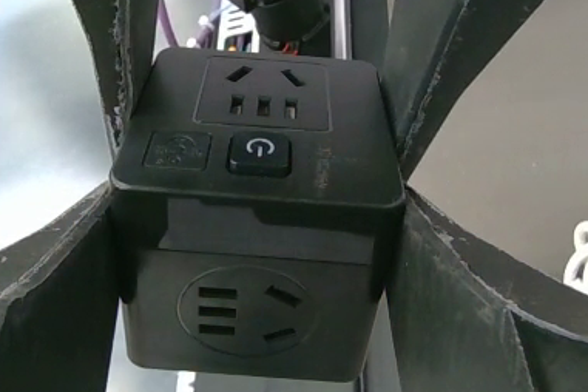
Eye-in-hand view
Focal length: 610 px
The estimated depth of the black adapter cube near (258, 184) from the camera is 11.9 centimeters.
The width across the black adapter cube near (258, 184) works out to 5.7 centimeters.
